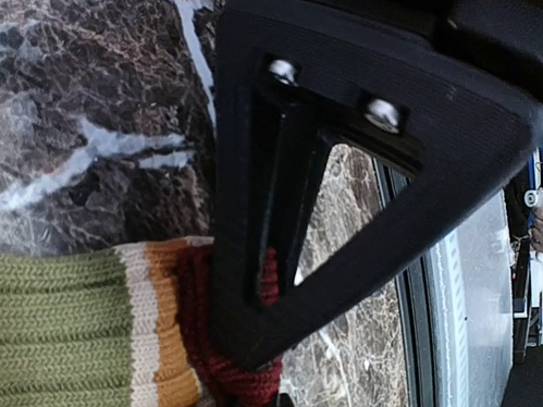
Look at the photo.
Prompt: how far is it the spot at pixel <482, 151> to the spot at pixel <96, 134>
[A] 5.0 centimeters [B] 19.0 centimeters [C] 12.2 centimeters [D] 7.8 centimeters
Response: D

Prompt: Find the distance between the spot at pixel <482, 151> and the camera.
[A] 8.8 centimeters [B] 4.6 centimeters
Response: B

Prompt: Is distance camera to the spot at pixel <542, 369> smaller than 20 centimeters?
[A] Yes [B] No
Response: B

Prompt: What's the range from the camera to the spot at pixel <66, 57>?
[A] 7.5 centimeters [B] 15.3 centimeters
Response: A

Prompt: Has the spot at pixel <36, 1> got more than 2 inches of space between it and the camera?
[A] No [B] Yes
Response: B

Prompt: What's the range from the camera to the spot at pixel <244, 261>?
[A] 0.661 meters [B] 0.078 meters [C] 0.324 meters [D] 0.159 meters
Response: B

